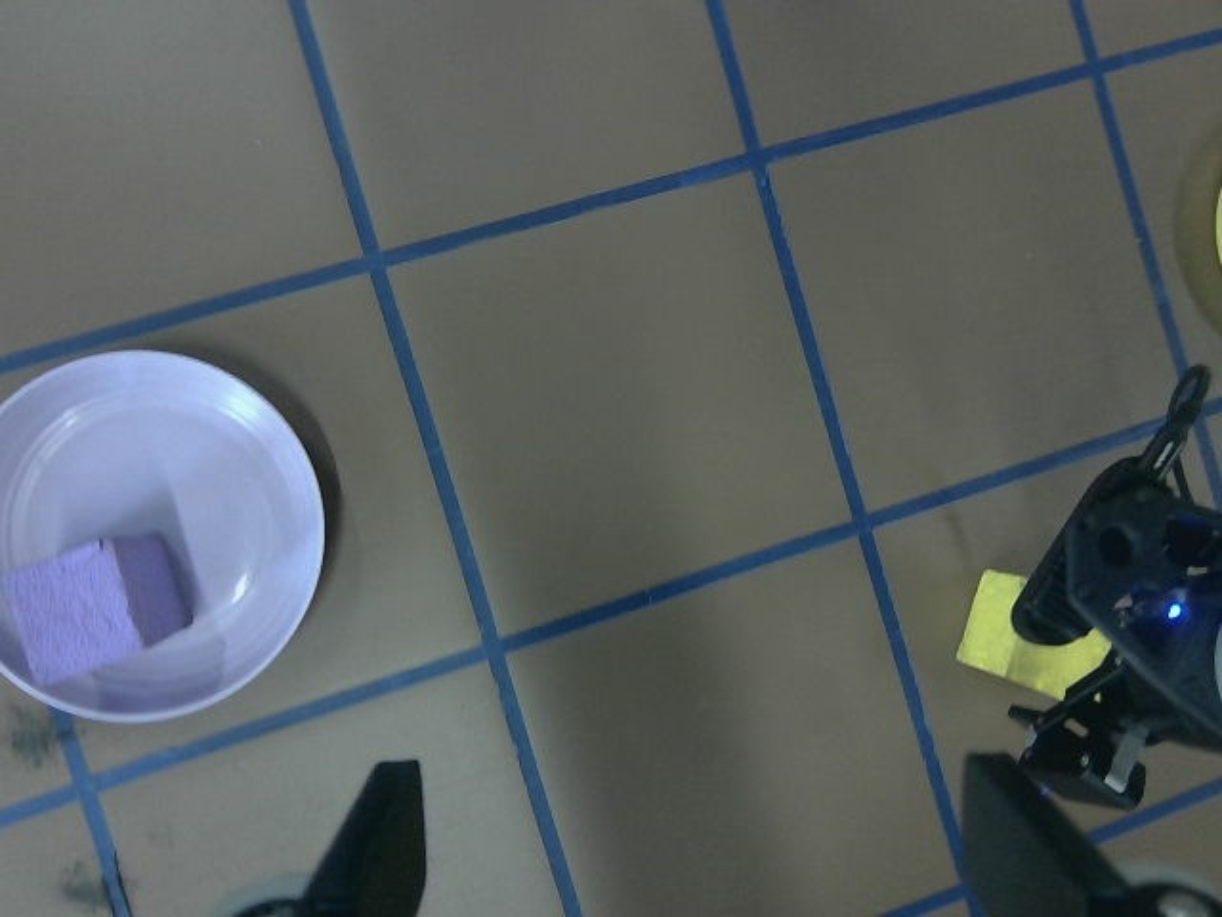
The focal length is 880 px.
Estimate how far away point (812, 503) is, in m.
0.555
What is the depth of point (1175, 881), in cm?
57.5
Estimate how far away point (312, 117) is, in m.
0.525
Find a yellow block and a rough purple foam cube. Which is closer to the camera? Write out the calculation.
Yellow block: at (990, 648), depth ≈ 55.2 cm
Rough purple foam cube: at (104, 600), depth ≈ 44.1 cm
Comparison: 44.1 < 55.2
Closer: rough purple foam cube
